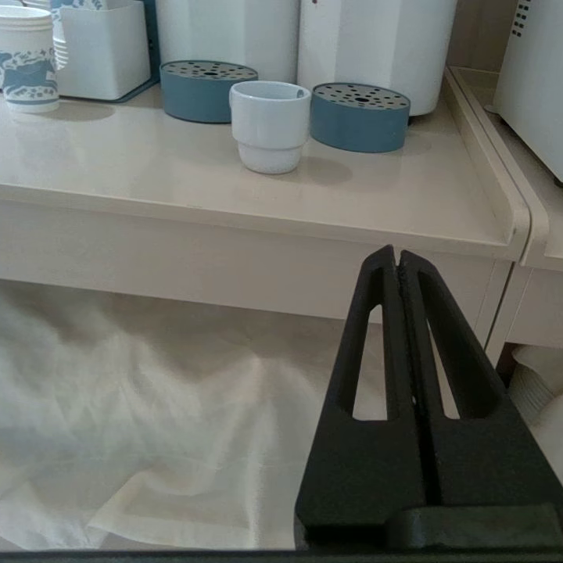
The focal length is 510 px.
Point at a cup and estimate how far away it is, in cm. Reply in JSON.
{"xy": [270, 104], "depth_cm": 45.7}
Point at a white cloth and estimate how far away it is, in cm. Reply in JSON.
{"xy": [128, 405], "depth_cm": 69.8}
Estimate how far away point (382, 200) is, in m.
0.48
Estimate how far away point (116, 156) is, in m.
0.50
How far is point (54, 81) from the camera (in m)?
0.58
